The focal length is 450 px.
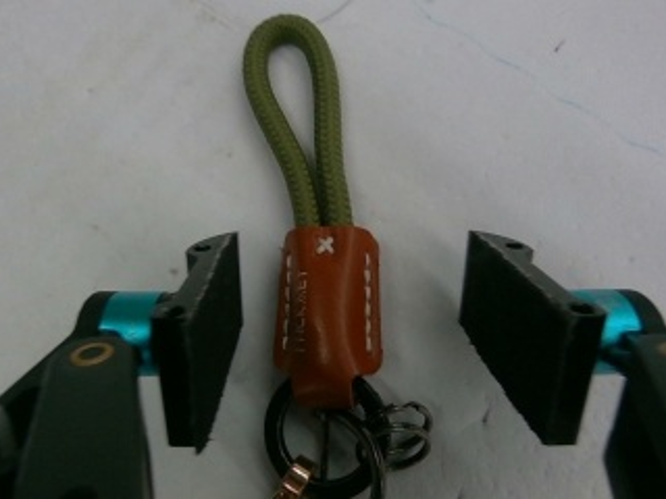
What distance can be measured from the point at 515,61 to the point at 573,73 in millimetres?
15

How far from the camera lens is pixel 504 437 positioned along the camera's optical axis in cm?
10.2

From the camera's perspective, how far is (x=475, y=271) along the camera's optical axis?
88 mm

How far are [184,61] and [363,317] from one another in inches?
3.64

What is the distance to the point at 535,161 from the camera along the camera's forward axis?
118 mm

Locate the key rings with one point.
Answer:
[338,441]

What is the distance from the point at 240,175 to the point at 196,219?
1.7 centimetres

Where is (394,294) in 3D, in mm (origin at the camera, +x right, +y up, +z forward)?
(15, -11, 111)

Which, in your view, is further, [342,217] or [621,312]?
[342,217]

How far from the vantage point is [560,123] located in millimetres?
121

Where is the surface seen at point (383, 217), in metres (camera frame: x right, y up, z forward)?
(0.013, 0.008, 0.116)

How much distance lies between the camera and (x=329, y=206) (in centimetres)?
11.2

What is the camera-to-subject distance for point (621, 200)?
0.12 meters

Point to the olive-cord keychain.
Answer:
(319, 281)

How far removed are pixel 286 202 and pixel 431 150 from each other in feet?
0.13

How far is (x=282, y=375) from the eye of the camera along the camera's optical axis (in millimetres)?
108

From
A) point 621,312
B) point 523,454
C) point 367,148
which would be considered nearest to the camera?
point 621,312

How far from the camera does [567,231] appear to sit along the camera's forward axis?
11.3 centimetres

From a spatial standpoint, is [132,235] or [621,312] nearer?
[621,312]
